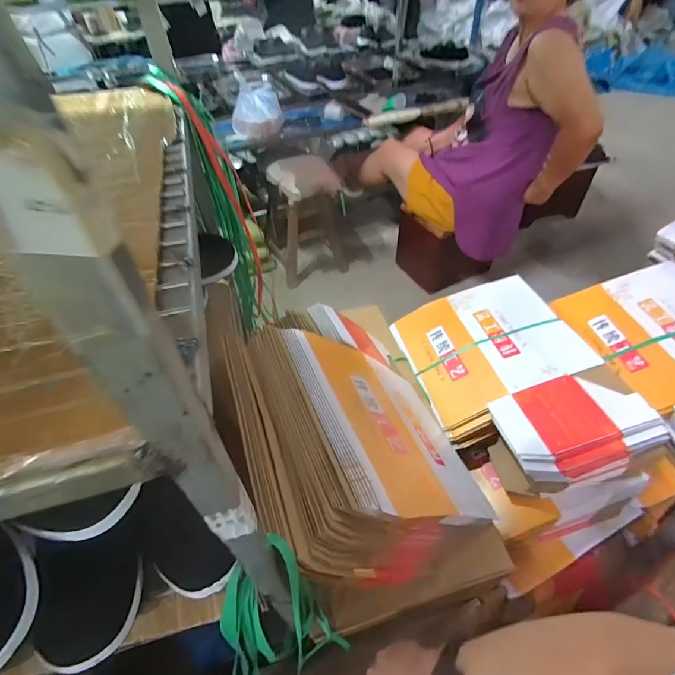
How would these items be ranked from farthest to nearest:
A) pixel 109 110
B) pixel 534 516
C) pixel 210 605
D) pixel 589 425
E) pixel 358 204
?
pixel 358 204 → pixel 534 516 → pixel 589 425 → pixel 109 110 → pixel 210 605

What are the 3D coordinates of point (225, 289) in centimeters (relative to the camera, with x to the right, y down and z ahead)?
(-19.1, -8.1, 66.5)

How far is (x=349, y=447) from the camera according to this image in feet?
1.403

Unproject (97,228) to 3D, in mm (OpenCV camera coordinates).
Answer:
(-56, -25, 91)

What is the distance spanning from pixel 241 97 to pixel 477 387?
4.532ft

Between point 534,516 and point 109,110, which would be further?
point 534,516

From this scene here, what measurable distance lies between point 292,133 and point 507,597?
1658 millimetres

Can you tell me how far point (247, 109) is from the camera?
1.471m

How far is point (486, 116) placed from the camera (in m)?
1.274

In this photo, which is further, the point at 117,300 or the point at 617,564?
the point at 617,564

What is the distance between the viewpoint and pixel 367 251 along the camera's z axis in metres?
2.030

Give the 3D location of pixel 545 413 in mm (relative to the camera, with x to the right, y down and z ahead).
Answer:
(361, 132, 678)

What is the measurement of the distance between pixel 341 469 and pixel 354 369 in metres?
0.207

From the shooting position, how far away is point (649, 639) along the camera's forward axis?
0.299 m

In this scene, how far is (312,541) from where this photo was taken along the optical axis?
356 millimetres

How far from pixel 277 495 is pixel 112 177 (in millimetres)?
300

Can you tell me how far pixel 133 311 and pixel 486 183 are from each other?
159.1 centimetres

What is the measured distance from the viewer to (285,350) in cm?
53.4

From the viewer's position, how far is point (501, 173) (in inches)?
55.27

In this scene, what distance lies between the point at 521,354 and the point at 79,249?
2.632 feet

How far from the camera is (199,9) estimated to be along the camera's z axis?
6.573 ft

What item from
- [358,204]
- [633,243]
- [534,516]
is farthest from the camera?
[358,204]

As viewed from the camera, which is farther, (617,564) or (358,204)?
(358,204)
